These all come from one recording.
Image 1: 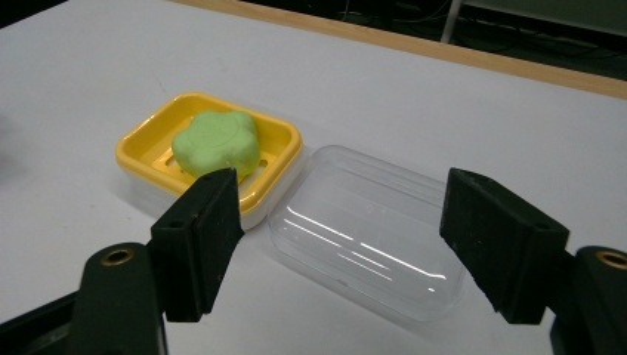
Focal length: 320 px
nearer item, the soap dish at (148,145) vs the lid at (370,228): the lid
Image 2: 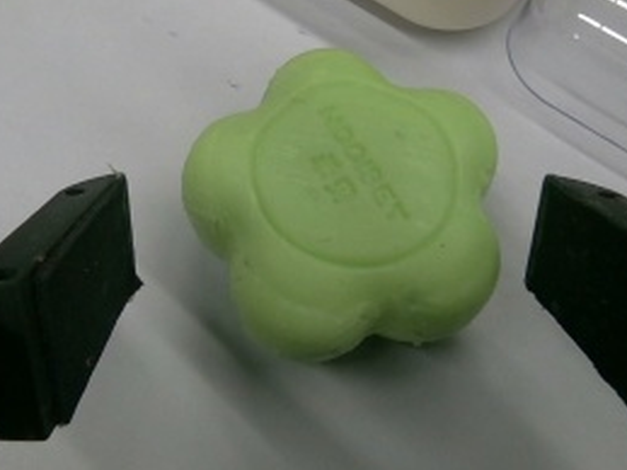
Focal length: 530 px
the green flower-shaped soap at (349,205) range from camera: 95 mm
